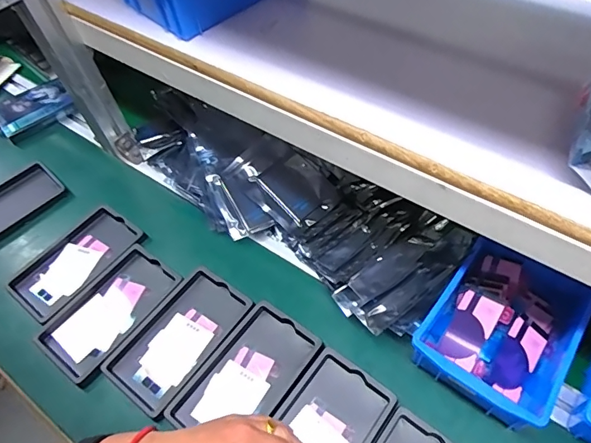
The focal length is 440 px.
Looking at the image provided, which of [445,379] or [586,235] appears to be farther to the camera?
[445,379]

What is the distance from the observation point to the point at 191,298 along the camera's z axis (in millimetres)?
549

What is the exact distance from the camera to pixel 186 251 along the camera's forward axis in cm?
59.0

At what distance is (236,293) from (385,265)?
0.183m

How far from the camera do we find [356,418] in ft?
1.476

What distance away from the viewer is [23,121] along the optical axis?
741mm

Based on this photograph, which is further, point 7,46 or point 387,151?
point 7,46

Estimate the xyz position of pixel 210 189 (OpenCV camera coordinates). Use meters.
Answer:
(-0.114, -0.044, 0.608)

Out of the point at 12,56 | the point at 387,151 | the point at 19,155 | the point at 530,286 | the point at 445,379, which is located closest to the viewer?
the point at 387,151

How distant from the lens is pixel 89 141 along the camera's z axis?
73.4 cm

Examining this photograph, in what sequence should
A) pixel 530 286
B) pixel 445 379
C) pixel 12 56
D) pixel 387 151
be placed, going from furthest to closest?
pixel 12 56, pixel 530 286, pixel 445 379, pixel 387 151

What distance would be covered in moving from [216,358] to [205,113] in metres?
0.356

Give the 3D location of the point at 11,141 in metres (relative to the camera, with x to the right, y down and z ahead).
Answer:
(-0.450, -0.128, 0.730)

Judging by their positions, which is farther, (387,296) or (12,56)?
(12,56)

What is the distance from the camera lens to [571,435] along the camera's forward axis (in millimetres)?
420

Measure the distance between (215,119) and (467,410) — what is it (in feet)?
1.630

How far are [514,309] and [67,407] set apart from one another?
0.499m

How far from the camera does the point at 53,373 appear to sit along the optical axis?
20.09 inches

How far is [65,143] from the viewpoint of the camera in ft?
2.454

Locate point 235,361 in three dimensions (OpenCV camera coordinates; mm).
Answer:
(-67, 155, 497)

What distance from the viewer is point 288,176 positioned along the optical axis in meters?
0.609

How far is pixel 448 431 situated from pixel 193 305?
1.037 feet

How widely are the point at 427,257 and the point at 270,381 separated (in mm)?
219
